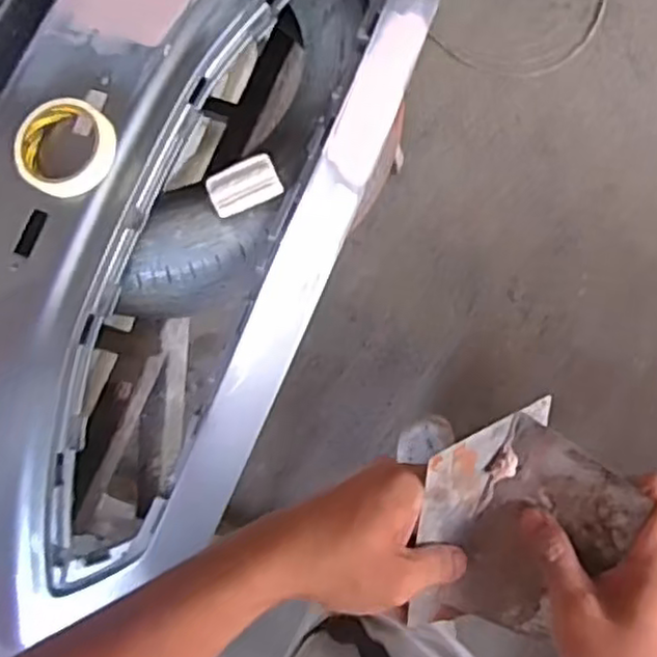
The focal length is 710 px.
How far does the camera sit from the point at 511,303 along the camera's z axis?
61.77 inches

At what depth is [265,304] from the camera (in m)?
0.742

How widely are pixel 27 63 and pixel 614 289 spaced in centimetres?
121.2

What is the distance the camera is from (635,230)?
153.1 cm

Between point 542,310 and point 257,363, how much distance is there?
0.966 meters

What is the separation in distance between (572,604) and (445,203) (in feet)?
4.529

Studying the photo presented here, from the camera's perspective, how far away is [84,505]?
2.867ft

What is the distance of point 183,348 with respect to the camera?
99.1 cm

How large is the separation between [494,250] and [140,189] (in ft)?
3.408

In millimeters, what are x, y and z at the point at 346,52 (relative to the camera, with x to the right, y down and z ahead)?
(20, -312, 795)

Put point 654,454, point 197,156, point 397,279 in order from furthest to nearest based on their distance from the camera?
1. point 397,279
2. point 654,454
3. point 197,156

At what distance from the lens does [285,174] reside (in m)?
0.750

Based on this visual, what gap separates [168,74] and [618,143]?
122.2cm

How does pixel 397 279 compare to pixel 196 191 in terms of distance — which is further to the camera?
pixel 397 279

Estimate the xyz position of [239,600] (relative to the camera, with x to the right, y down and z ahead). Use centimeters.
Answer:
(-4.5, 14.0, 38.0)

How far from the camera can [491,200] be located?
5.442ft

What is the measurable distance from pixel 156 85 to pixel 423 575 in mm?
578

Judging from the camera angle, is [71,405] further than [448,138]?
No

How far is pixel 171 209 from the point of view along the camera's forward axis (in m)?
0.765

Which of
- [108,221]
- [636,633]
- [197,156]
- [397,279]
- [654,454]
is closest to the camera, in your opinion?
[636,633]

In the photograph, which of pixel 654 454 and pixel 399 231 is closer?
pixel 654 454

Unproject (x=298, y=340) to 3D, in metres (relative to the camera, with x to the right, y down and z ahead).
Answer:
(-0.031, 0.013, 0.764)

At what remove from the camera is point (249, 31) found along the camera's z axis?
0.778 metres
